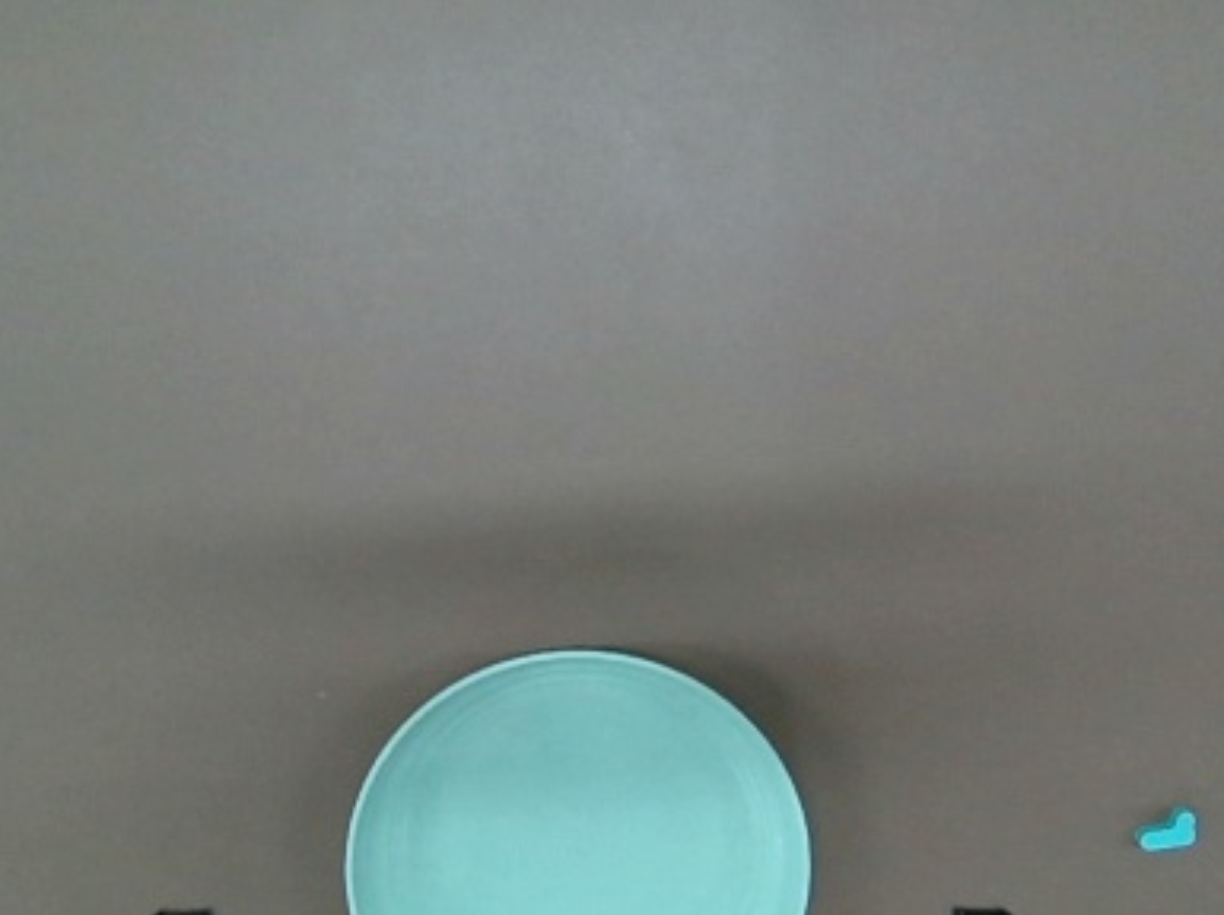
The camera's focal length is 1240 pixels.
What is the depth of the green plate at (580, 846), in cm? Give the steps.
Actual span ≈ 19.7 cm
Opposite edges: (348, 868), (809, 868)
Apparent span = 809 - 348 = 461 px
Distance = focal length × actual span / apparent span = 1240 × 19.7 / 461 = 53.0 cm
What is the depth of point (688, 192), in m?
0.509
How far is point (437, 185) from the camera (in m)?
0.505
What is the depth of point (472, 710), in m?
0.533
